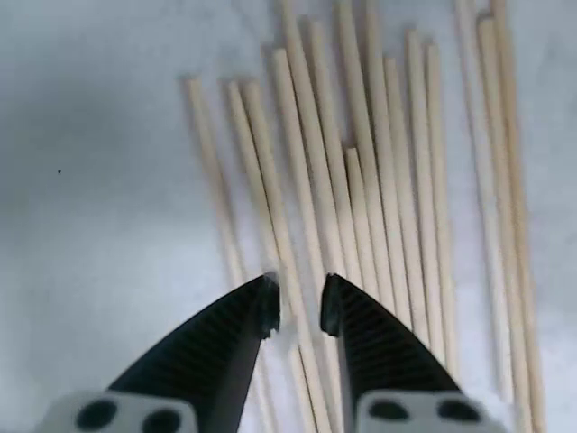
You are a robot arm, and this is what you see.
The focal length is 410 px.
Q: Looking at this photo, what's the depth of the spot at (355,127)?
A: 14.8 centimetres
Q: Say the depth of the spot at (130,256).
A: 15.2 centimetres
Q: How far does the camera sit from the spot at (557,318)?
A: 17.7 centimetres
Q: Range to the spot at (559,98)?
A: 15.3 centimetres
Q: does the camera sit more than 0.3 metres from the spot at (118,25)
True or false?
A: false
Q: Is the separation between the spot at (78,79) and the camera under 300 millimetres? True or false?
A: true
